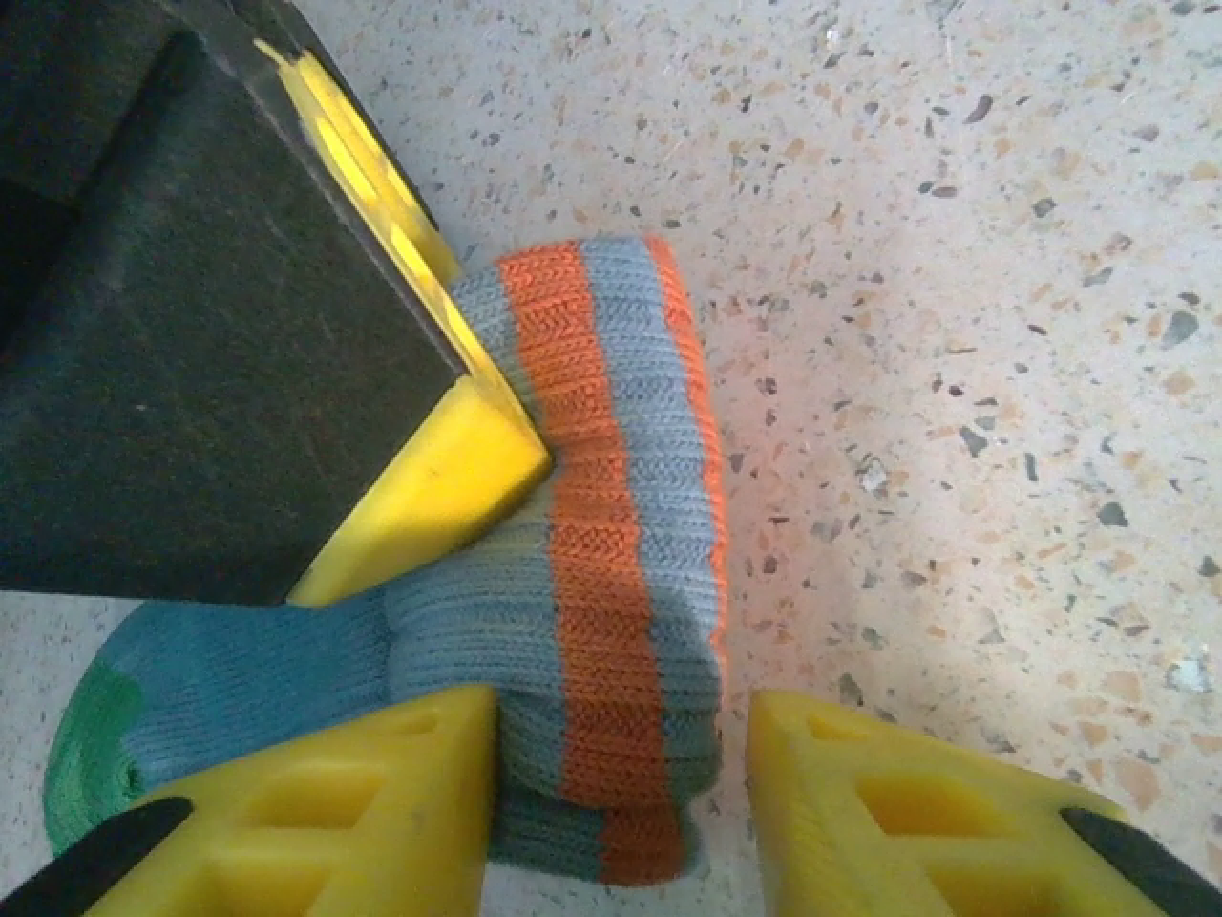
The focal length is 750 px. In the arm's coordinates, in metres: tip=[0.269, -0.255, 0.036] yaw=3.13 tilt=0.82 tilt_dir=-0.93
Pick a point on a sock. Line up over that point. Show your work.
Sock: pixel (583, 606)
Going straight down, the gripper lands at: (620, 730)
Gap right in the image ≈ -0.001 m
Gap up in the image ≈ 0.015 m
Image right, in the arm's axes = (cos(yaw), sin(yaw)) = (cos(3.13), sin(3.13)) = (-1.000, 0.012)
Image up, in the arm's axes = (-sin(yaw), cos(yaw)) = (-0.012, -1.000)
Move = gap right · image right + gap up · image up = -0.001 · (-1.000, 0.012) + 0.015 · (-0.012, -1.000) = (0.001, -0.015) m
Target = tip + move = (0.269, -0.255) + (0.001, -0.015) = (0.270, -0.270) m
Length of the move = √(0.001² + (-0.015)²) = 0.015 m
Lined up already (within 0.02 m)? 0.015 < 0.02, so yes
